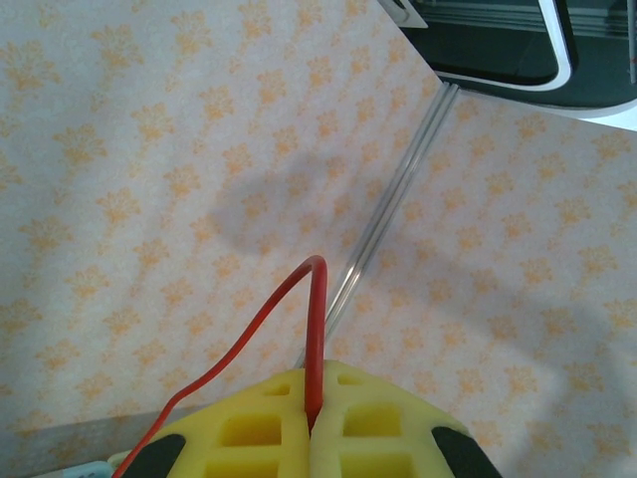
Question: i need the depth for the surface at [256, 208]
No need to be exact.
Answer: Approximately 27 inches

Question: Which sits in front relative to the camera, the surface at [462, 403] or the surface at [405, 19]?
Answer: The surface at [462, 403]

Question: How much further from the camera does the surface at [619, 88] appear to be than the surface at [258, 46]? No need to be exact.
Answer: Approximately 84 inches

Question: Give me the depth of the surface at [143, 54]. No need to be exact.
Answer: Approximately 19 inches

